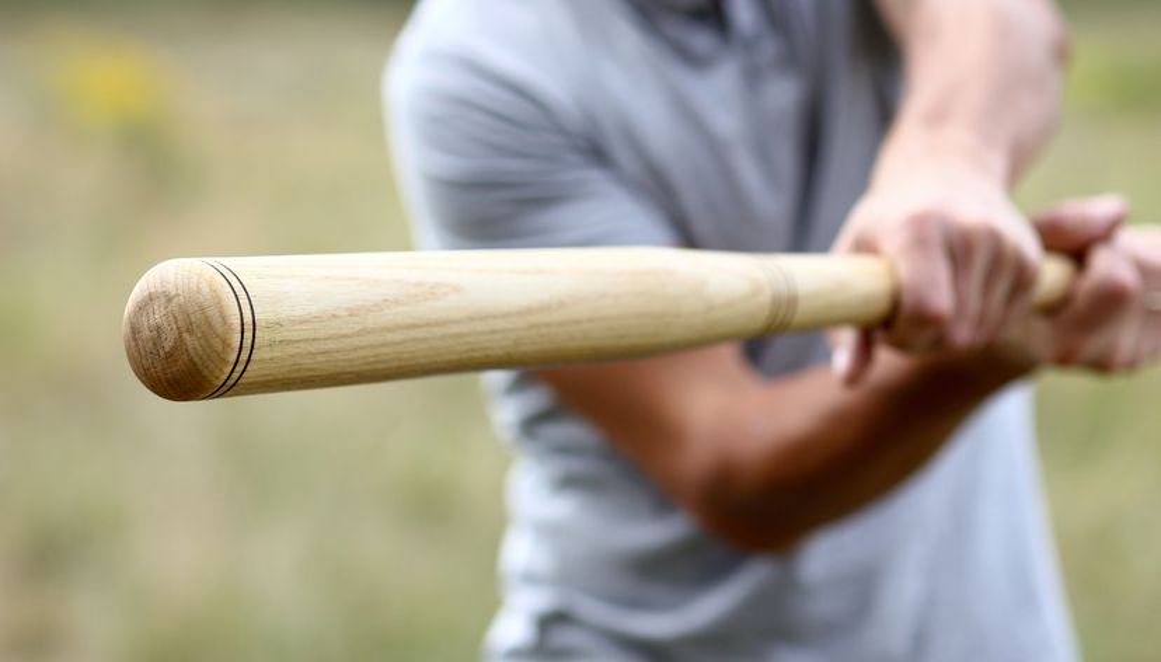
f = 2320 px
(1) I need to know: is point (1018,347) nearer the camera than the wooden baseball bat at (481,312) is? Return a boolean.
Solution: false
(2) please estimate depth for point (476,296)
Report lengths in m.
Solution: 1.229
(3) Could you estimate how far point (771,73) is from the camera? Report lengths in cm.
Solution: 180.2
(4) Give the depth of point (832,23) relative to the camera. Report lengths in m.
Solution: 1.812
